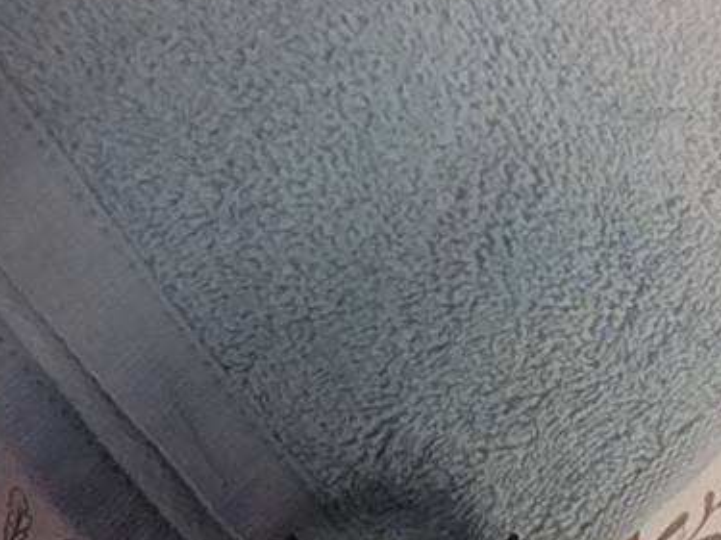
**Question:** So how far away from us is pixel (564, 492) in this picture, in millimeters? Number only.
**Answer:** 100

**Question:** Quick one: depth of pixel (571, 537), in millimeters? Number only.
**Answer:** 102

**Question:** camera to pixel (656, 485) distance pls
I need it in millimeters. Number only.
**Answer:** 104

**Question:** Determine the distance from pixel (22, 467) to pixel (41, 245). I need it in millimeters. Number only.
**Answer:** 35

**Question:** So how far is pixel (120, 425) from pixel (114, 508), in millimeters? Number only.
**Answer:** 14

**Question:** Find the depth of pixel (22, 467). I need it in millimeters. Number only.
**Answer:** 90

